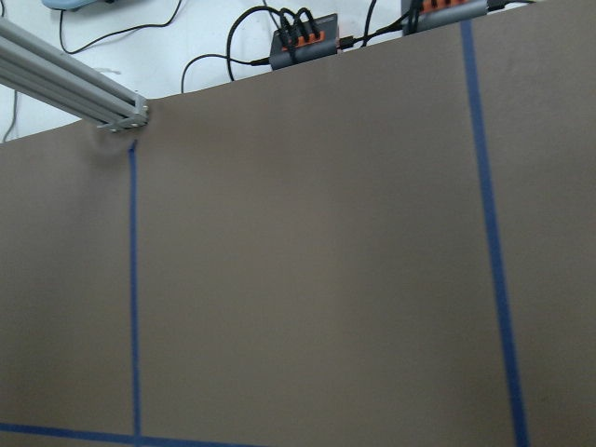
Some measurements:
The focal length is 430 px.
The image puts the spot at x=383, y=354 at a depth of 0.394 m.
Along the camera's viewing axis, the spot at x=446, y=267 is 0.384 m out.
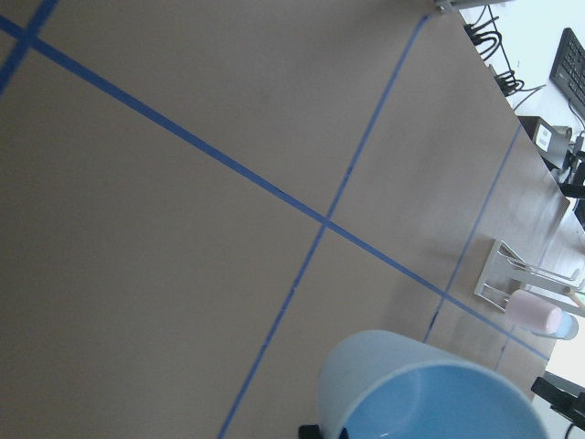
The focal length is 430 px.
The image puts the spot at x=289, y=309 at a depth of 0.588 m.
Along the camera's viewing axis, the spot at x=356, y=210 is 0.632 m out.
